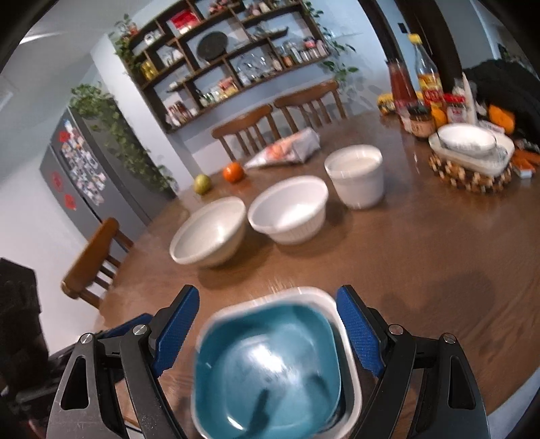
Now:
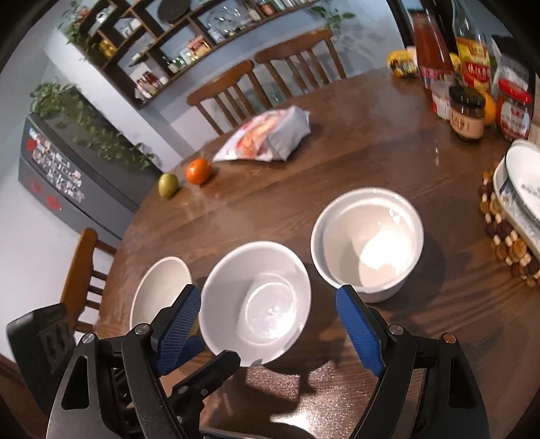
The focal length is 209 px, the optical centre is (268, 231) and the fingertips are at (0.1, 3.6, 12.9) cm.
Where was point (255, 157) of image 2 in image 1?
[281, 158]
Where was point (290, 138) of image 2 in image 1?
[306, 147]
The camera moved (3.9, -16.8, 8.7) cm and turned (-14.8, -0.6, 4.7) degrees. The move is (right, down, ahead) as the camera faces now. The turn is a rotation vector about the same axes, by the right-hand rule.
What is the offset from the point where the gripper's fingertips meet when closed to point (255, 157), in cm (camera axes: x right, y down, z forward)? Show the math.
Same point in image 1: (281, 158)
Lens distortion: small
With the camera's turn undone = (281, 158) rotated by (14.8, 0.6, -4.7) degrees = (276, 89)
Shift in y = 89 - 157 = -68 px
Pixels from centre = 89 - 231 = -142 px
Depth = (focal length * move down - pixels from centre * move ahead) / shift = (209 * (-16.8) - (-142) * 8.7) / (-68) = (-3511.2 - (-1235.4)) / (-68) = -2275.8 / (-68) = 33.5 cm
Right of the camera ~ -2.2 cm
Down from the camera ~ -12.3 cm
From the fingertips = (right, down, depth) - fingertips = (-2.2, -12.3, 33.5) - (0.1, 3.6, 12.9) = (-2.3, -15.9, 20.6) cm
Between the fingers? no
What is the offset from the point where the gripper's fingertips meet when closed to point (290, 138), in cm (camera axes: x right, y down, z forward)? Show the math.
Same point in image 1: (306, 147)
Lens distortion: small
With the camera's turn undone = (306, 147) rotated by (14.8, 0.6, -4.7) degrees = (304, 71)
Shift in y = 71 - 138 = -67 px
Pixels from centre = 71 - 231 = -160 px
Depth = (focal length * move down - pixels from centre * move ahead) / shift = (209 * (-16.8) - (-160) * 8.7) / (-67) = (-3511.2 - (-1392)) / (-67) = -2119.2 / (-67) = 31.6 cm
Right of the camera ~ 3.6 cm
Down from the camera ~ -15.1 cm
From the fingertips = (right, down, depth) - fingertips = (3.6, -15.1, 31.6) - (0.1, 3.6, 12.9) = (3.5, -18.7, 18.7) cm
Between the fingers? no
